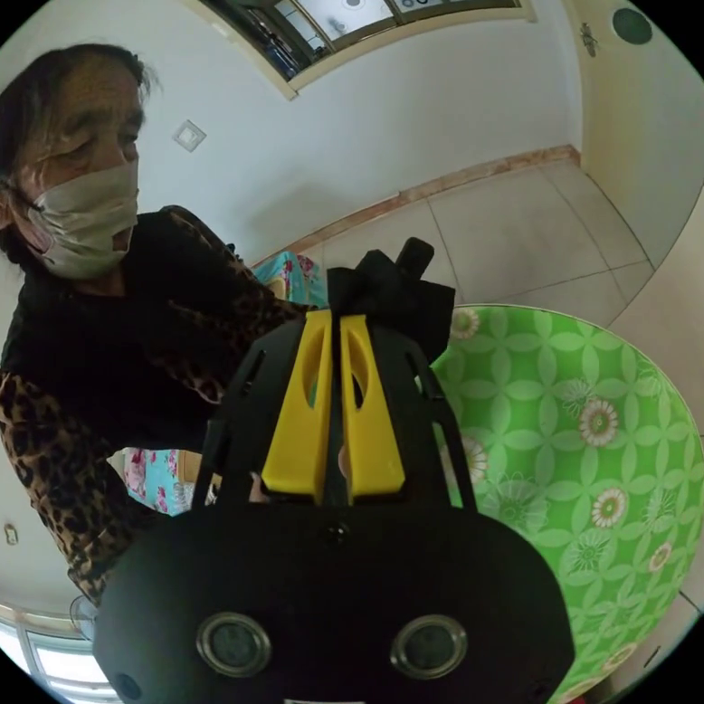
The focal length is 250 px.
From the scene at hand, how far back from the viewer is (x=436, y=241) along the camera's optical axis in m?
1.457

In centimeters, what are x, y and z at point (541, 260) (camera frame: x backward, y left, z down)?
(-113.0, -106.9, -50.3)

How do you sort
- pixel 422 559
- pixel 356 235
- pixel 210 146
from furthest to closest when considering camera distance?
pixel 356 235
pixel 210 146
pixel 422 559

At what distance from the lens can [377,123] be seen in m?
1.078

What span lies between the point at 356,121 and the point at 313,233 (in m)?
0.926

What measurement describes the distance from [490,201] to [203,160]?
6.235 ft

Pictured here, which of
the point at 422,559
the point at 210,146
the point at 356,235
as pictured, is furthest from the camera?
the point at 356,235

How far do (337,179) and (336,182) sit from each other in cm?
2.3

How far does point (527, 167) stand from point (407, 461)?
2162mm

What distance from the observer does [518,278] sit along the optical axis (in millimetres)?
1185

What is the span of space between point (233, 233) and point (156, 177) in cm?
77.5

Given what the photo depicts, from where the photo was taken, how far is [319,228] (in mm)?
1834

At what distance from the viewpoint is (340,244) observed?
1.821 m

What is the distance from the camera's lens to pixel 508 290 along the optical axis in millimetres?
1199

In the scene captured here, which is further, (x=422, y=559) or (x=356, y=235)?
(x=356, y=235)

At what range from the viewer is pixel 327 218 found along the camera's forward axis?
1754 millimetres

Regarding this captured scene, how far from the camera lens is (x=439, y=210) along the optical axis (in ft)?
4.918

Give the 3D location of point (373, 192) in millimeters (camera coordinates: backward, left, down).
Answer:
(-1547, -160, -1106)

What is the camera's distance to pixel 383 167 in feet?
4.485

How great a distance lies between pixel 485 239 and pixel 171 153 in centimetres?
206.5

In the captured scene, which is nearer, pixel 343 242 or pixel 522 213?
pixel 522 213

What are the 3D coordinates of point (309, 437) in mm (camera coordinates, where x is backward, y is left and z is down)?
(-68, 12, 24)

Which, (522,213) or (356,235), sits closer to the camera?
(522,213)
